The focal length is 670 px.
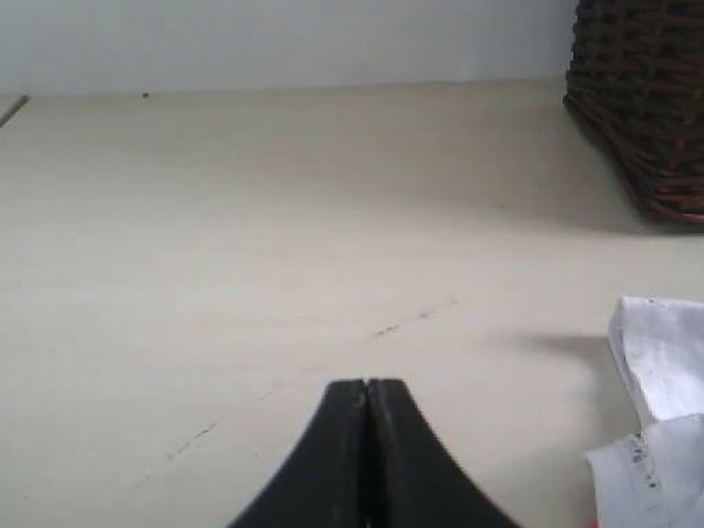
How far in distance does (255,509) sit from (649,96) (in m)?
0.448

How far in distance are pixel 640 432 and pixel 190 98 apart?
1.760ft

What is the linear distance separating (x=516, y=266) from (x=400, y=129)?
22.1cm

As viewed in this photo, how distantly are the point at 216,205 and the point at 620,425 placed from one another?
1.025 feet

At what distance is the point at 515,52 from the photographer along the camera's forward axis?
2.164ft

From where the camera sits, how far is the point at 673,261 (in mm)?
410

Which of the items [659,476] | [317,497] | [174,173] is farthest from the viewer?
[174,173]

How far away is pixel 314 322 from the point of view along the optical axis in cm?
37.7

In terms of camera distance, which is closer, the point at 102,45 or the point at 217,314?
the point at 217,314

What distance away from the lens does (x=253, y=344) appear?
36.5cm

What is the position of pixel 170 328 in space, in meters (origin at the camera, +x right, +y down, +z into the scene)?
(-0.101, 0.036, 0.381)

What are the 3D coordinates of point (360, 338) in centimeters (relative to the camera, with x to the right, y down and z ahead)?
(0.4, 4.0, 36.4)

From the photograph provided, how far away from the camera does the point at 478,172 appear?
516 mm

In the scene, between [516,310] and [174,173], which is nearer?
[516,310]

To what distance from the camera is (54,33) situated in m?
0.657

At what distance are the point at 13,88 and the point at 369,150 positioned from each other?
39.3cm

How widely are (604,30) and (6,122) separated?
0.535 metres

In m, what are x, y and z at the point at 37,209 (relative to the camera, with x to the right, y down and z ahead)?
(-0.230, -0.040, 0.500)

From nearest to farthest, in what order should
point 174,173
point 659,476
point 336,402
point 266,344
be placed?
1. point 336,402
2. point 659,476
3. point 266,344
4. point 174,173

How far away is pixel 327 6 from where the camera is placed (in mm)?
635

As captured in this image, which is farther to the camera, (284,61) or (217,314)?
(284,61)

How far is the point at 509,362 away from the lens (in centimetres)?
34.0

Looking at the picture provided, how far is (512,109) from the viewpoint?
610 mm
